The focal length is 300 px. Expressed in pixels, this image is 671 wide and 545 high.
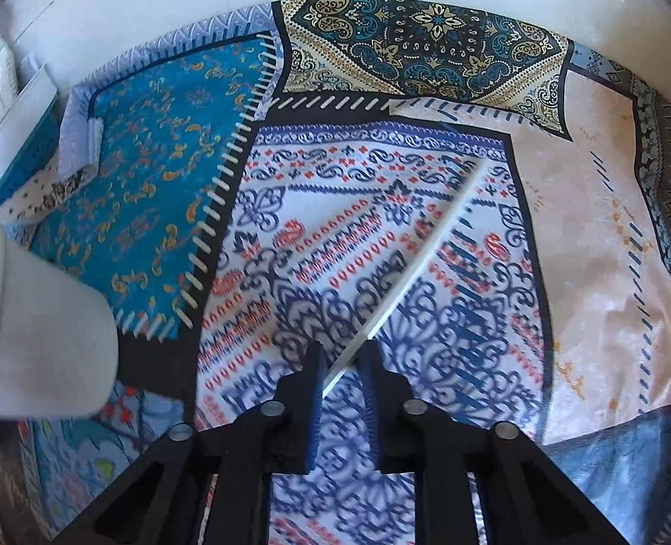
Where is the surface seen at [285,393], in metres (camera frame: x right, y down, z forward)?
(-0.016, 0.038, 0.088)

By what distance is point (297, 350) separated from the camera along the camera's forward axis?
0.119 meters

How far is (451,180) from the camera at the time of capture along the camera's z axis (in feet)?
0.473

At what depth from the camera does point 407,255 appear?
13.1 centimetres

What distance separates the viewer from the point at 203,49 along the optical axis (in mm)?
180

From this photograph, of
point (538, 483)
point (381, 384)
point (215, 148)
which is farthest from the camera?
point (215, 148)

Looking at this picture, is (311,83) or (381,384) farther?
(311,83)

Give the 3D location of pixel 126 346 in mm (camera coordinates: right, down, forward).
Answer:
(-109, 38, 123)

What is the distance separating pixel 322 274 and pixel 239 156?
9.2 centimetres

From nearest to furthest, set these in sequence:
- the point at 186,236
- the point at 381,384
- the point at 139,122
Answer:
the point at 381,384, the point at 186,236, the point at 139,122

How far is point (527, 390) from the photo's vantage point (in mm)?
105

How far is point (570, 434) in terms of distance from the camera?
9.2 centimetres

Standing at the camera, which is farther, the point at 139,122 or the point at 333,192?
the point at 139,122

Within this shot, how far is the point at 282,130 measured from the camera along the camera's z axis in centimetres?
16.6

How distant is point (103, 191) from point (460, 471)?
25.4cm

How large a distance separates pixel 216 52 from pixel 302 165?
155mm

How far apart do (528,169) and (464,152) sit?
0.141 ft

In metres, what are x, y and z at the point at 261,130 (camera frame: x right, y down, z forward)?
(-0.046, -0.089, 0.167)

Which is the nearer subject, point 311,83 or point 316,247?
point 316,247

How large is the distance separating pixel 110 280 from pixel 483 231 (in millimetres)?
207

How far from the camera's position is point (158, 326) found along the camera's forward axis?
0.414 feet

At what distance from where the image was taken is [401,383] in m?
0.090

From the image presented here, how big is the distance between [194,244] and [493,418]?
16.4cm
